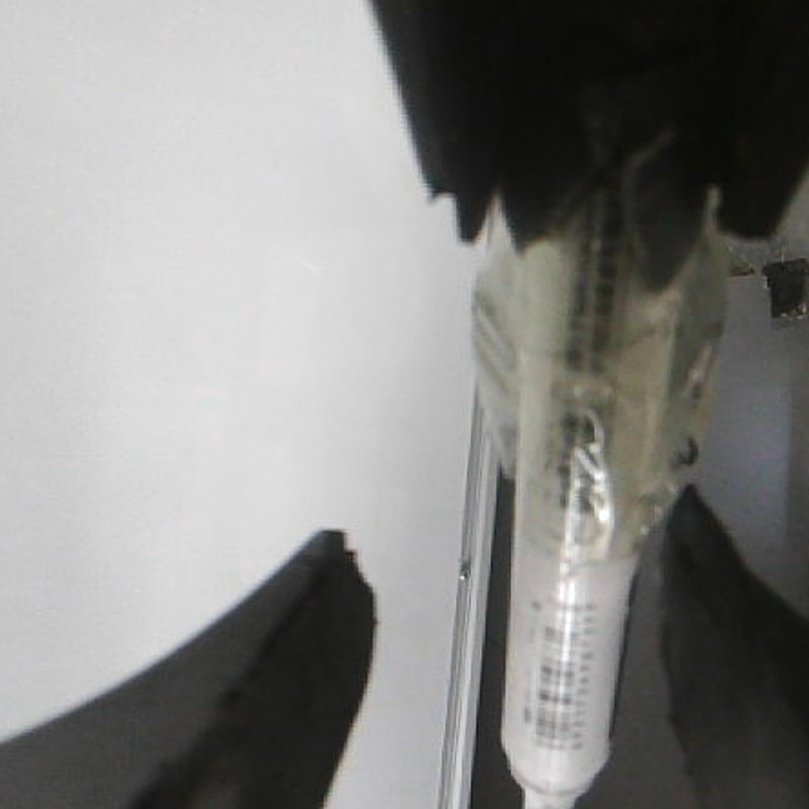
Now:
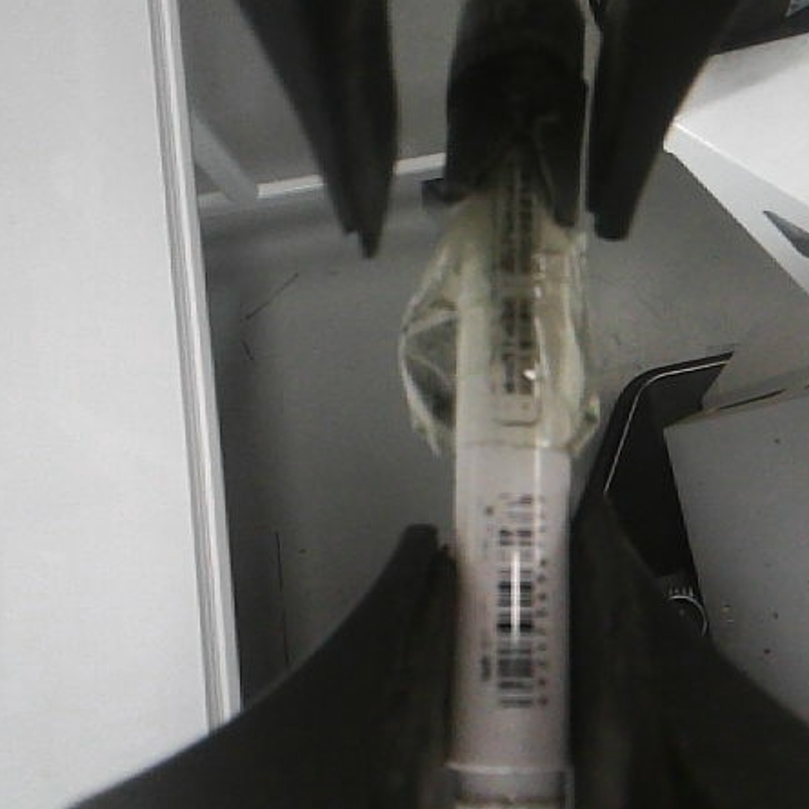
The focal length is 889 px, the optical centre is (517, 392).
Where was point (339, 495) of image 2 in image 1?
hidden
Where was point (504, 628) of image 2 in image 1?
moved
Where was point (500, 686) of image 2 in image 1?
moved
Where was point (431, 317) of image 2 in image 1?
moved
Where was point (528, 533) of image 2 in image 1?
moved
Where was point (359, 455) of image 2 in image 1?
hidden
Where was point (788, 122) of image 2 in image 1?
out of view
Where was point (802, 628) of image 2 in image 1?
out of view
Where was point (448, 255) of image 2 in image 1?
moved
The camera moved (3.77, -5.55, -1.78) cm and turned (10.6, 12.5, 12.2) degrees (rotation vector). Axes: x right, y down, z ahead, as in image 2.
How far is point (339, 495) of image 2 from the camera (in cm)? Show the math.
Same point in image 1: hidden, so can't triangulate
Depth by eye: about 113.3 cm
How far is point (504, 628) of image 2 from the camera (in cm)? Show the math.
Same point in image 1: it moved, so can't triangulate
Depth by eye: about 10.8 cm
